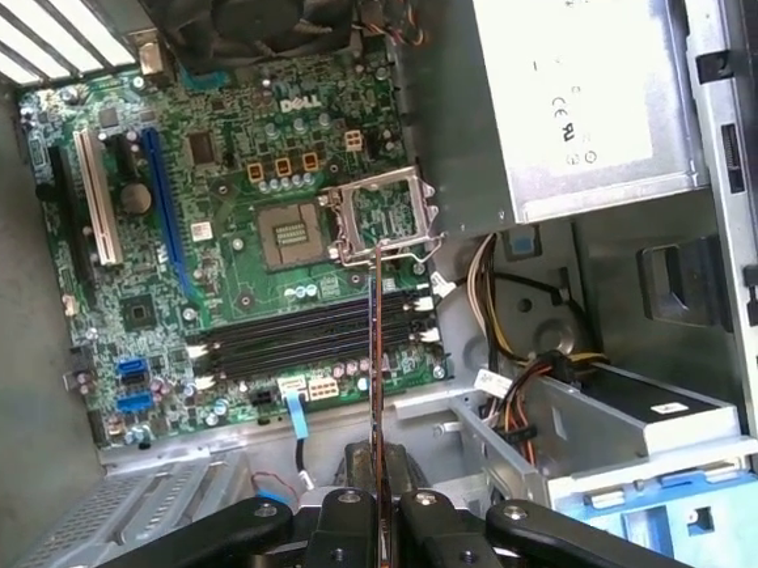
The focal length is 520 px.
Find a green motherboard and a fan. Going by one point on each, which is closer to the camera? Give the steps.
Green motherboard: pixel (224, 230), depth ~ 34.5 cm
Fan: pixel (217, 26), depth ~ 24.4 cm
Comparison: 24.4 < 34.5
Answer: fan
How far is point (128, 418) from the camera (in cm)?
34.7
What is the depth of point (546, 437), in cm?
32.2
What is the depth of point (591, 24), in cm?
20.5
